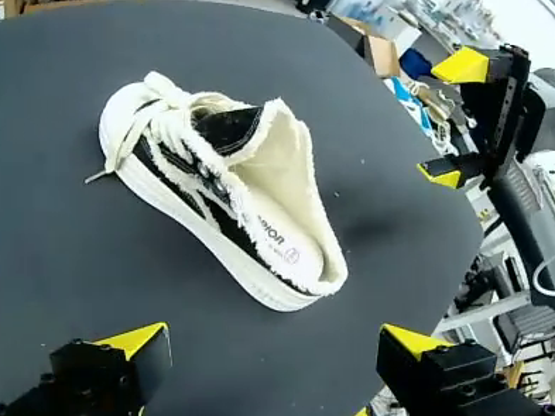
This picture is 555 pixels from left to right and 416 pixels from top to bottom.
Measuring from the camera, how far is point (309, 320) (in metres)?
0.255

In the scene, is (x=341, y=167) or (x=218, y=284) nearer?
(x=218, y=284)

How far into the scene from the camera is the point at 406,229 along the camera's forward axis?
392 millimetres

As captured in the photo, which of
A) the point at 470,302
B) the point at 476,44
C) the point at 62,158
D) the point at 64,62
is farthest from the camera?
the point at 476,44

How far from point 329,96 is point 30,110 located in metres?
0.440

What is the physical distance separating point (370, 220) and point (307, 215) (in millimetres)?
153

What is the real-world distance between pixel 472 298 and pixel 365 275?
65.10 inches

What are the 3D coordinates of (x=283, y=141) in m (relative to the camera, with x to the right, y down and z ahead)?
(0.004, -0.049, 0.215)

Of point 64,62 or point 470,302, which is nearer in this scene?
point 64,62

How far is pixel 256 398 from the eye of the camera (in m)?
0.198

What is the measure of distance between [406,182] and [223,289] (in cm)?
35.3

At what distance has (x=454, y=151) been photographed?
49.09 inches

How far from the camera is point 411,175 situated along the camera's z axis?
479 millimetres

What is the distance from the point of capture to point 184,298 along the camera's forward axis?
215mm

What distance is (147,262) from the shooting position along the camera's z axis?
8.48 inches

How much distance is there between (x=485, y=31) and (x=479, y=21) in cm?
18.3

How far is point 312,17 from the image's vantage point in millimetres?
1693

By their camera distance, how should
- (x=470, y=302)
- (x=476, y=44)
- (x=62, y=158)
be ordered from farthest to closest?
(x=476, y=44) → (x=470, y=302) → (x=62, y=158)

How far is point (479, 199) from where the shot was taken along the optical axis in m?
1.108

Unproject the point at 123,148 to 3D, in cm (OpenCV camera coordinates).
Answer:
(-12.1, -4.8, 21.0)

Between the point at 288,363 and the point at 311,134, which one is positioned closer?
the point at 288,363

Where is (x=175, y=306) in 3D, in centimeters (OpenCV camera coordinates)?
(-7.7, 7.4, 20.9)

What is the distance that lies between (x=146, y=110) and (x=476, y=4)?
5222 millimetres
